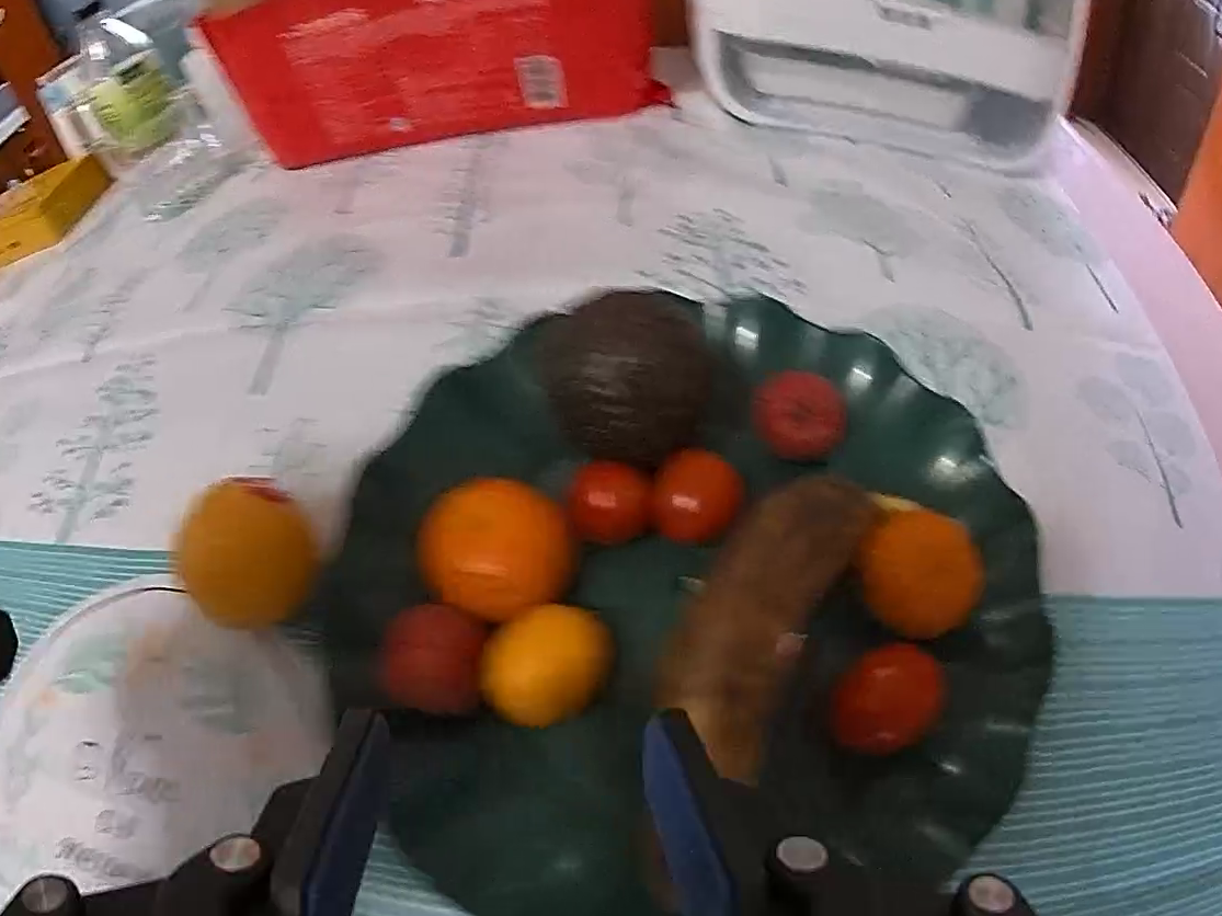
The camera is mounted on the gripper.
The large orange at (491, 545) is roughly 4.7 cm across.
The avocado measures 5.5 cm across.
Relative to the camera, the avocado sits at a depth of 20.1 cm.
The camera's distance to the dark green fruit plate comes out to 18.0 cm.
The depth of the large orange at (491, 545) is 19.6 cm.
